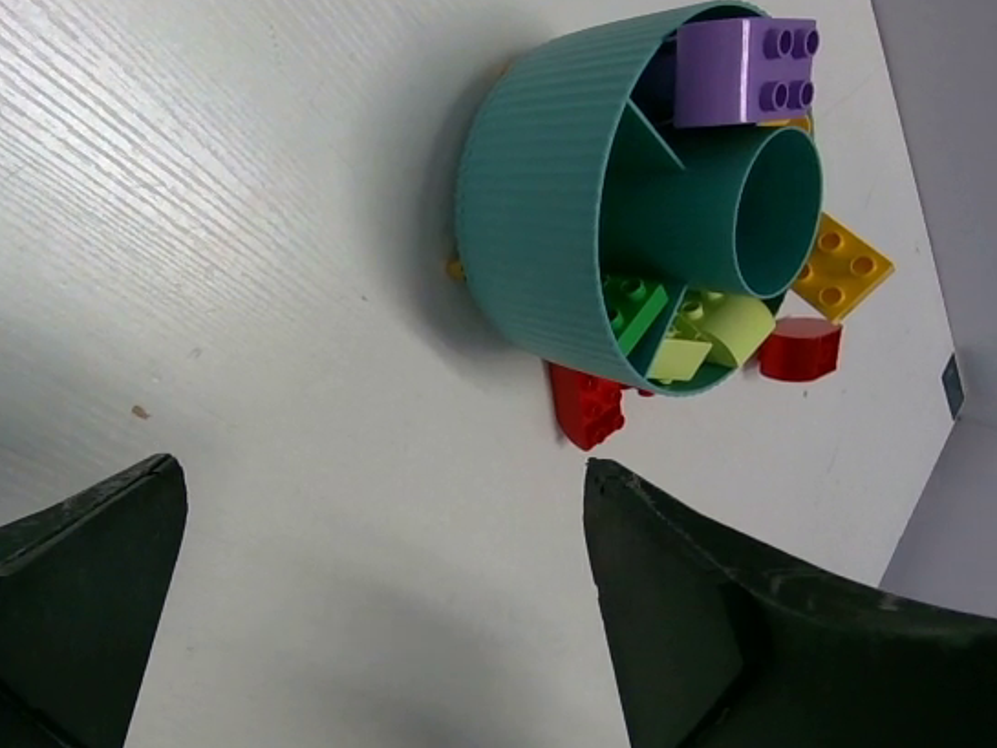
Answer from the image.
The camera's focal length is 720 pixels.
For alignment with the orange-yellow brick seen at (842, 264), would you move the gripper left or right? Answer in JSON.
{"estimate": "right"}
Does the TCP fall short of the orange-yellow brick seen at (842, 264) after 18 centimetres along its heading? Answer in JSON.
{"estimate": false}
